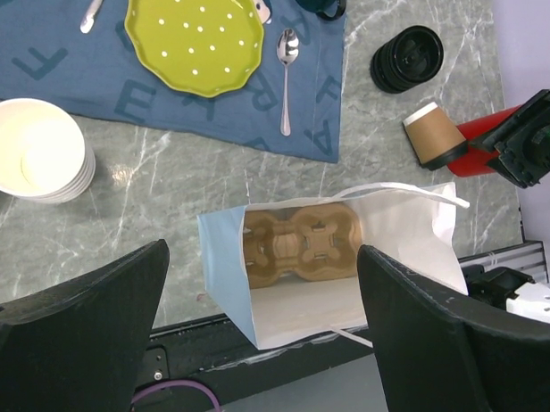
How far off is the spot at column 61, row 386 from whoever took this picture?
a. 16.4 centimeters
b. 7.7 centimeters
b. 7.7 centimeters

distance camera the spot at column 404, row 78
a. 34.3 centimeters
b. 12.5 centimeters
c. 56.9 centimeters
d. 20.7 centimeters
c. 56.9 centimeters

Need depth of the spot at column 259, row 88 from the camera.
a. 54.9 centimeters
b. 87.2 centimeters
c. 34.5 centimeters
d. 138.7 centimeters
a. 54.9 centimeters

